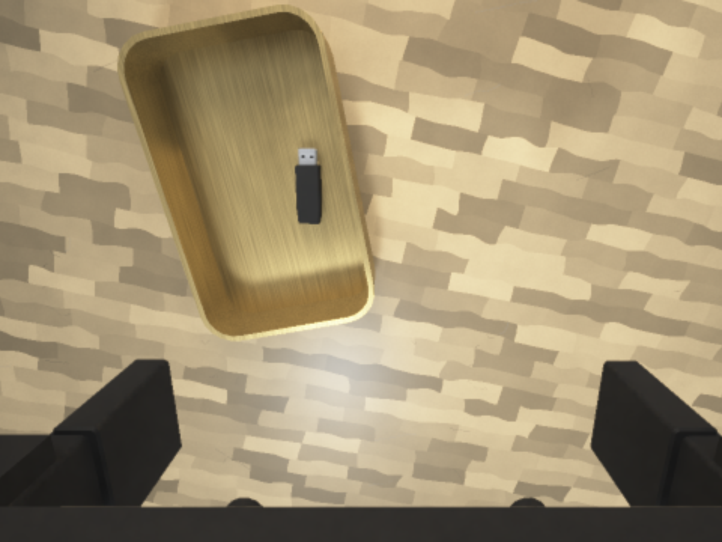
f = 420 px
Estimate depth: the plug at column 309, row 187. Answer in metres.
0.185 metres
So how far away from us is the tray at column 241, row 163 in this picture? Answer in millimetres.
191 millimetres
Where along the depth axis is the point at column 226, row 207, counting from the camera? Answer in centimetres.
19.7 centimetres
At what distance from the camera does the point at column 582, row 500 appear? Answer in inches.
9.6 inches
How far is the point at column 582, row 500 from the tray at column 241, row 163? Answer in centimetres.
26.5 centimetres
